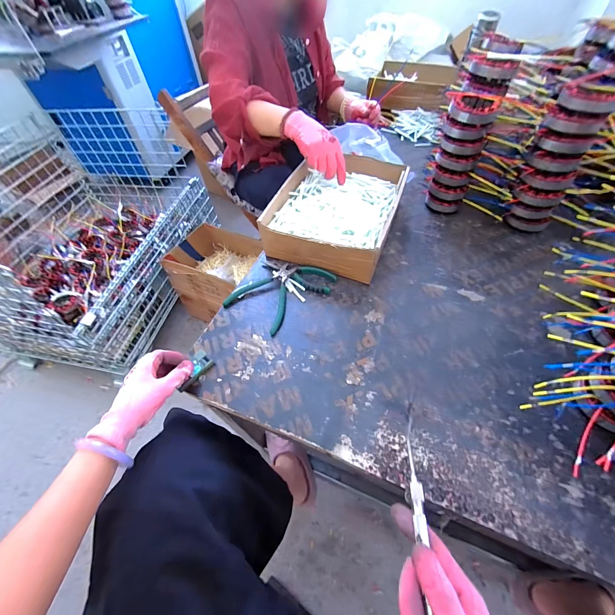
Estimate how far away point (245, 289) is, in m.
0.525
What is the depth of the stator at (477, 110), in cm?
54.4
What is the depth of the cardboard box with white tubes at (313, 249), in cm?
63.3
